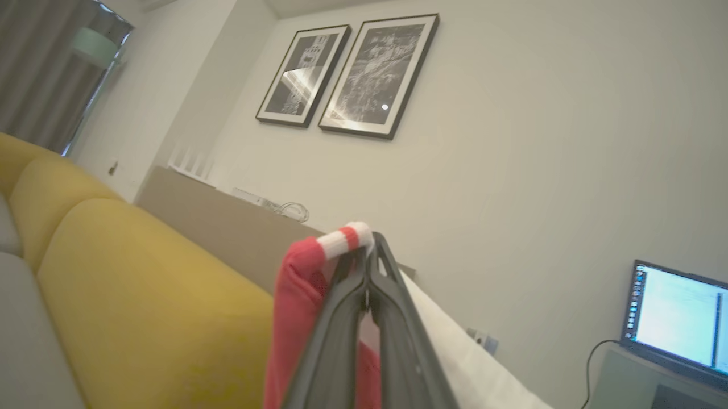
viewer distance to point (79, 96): 2.443 meters
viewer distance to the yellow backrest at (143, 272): 0.716 meters
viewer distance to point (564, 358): 0.693 meters
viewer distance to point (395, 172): 1.089 meters
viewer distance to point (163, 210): 1.329 meters
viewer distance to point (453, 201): 0.960 meters
